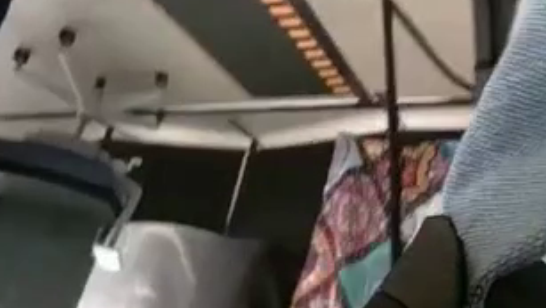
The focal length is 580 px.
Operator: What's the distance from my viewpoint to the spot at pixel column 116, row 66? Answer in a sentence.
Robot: The depth is 2.5 meters.
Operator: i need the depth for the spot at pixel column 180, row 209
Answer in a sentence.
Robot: The spot at pixel column 180, row 209 sits about 2.8 meters away.
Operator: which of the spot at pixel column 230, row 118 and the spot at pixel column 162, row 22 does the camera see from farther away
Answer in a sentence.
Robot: The spot at pixel column 230, row 118 is further away.
